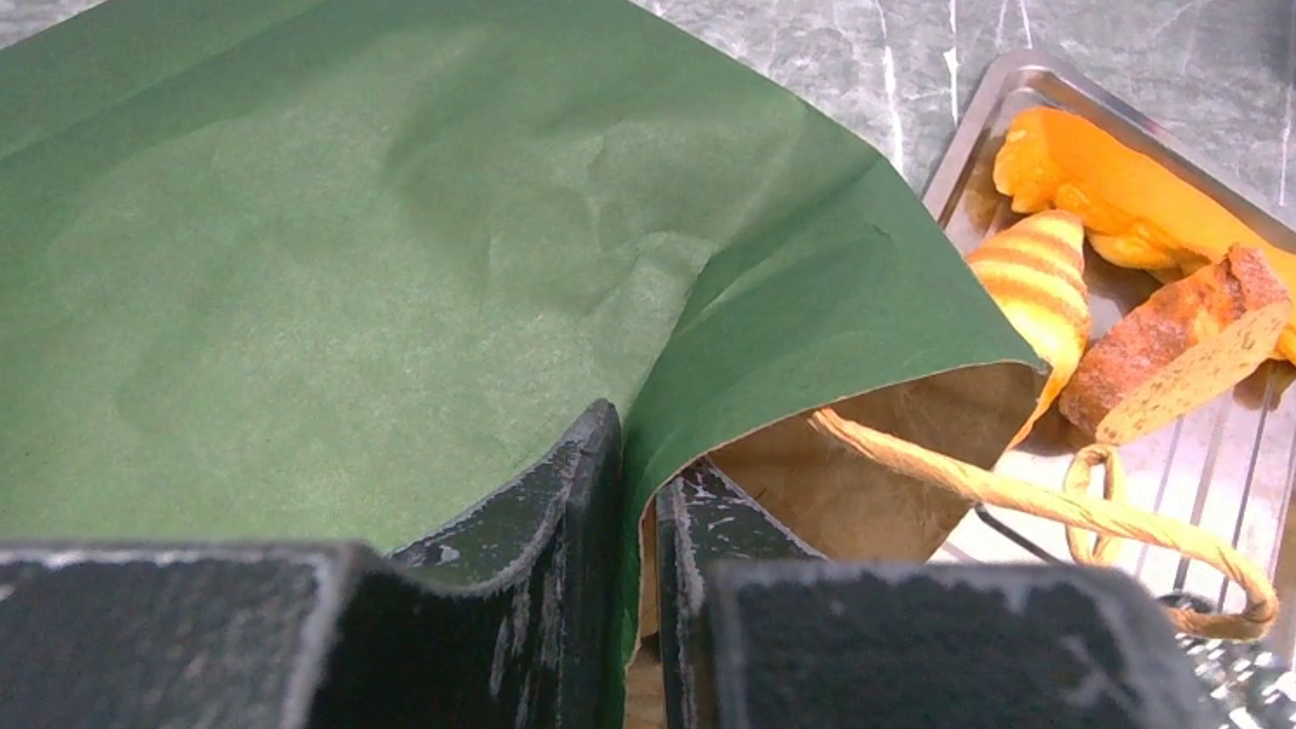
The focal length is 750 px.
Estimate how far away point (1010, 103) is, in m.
0.417
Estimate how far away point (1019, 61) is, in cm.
42.0
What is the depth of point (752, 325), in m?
0.136
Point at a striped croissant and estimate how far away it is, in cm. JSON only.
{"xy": [1027, 262], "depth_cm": 33.7}
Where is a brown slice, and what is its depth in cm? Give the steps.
Pixel: (1191, 342)
Edges: (1074, 422), (1279, 279)
Size in the image = √((1279 - 1074)² + (422 - 279)²) = 250 px
True size ≈ 10.5 cm
Distance = focal length · true size / size in the image = 750 · 10.5 / 250 = 31.5 cm
